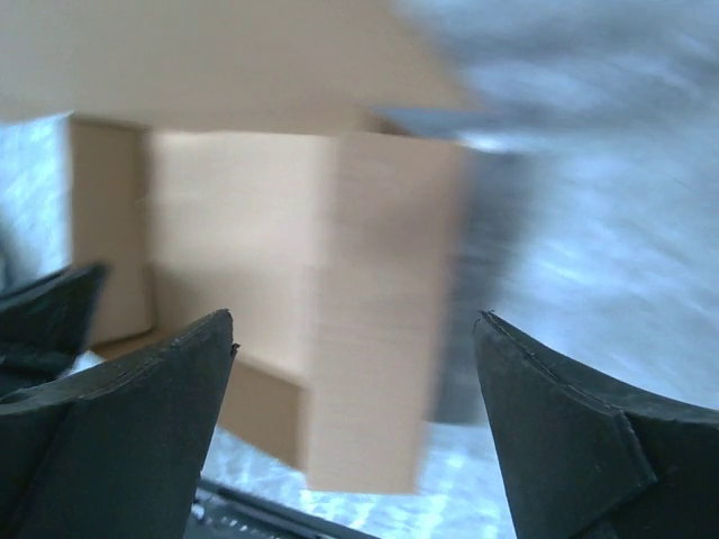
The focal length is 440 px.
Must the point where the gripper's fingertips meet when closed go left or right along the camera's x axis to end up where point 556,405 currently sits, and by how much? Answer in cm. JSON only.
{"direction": "right", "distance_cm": 4.2}

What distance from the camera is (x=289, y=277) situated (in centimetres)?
31.7

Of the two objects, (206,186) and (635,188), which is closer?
(635,188)

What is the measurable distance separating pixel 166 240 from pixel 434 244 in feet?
0.881

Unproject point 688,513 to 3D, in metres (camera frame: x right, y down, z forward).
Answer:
(0.040, 0.031, 0.055)

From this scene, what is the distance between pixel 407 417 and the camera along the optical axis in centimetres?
21.9

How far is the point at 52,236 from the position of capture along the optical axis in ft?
1.541

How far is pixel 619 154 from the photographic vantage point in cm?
20.7

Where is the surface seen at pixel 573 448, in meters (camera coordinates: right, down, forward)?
(0.037, 0.033, 0.079)

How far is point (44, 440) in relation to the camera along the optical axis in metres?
0.065

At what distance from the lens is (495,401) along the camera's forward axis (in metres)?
0.127

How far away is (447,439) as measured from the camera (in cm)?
27.6

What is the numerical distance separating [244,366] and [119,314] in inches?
4.65

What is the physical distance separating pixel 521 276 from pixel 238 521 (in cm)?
33.5

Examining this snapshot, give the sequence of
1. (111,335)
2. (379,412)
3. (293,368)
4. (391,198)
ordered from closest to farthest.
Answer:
1. (391,198)
2. (379,412)
3. (293,368)
4. (111,335)

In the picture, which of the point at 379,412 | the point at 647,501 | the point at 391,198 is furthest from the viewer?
the point at 379,412

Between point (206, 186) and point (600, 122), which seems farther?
point (206, 186)

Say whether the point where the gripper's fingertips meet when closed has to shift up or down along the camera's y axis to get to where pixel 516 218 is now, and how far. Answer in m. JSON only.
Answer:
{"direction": "up", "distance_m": 0.045}

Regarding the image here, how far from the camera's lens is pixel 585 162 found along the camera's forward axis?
8.45 inches

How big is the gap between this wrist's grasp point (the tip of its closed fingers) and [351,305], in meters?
0.057

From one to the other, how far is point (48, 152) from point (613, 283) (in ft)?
1.700

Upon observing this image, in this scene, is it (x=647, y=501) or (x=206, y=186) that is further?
(x=206, y=186)

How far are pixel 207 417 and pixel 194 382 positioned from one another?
1.5 cm

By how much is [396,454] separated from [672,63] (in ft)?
0.731

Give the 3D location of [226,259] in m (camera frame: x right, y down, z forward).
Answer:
(-0.111, -0.006, 0.345)

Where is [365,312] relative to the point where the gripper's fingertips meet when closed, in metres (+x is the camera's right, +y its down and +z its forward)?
(0.004, 0.003, 0.058)

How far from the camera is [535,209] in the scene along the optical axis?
230 mm
